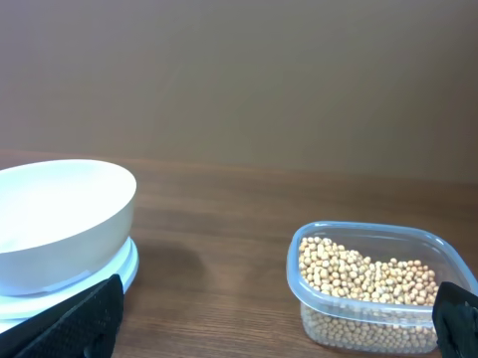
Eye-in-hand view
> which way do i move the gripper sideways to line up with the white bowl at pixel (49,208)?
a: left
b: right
a
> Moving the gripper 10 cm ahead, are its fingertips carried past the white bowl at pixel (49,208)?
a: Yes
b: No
b
